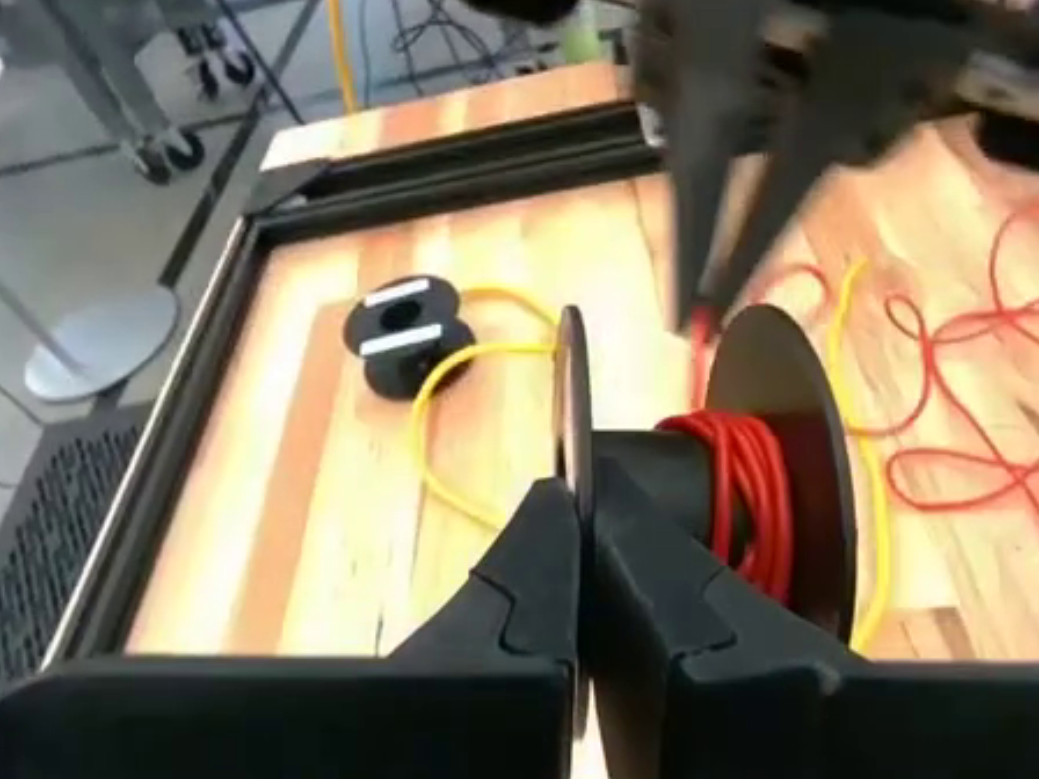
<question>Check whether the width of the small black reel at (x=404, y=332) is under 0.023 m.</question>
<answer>No.</answer>
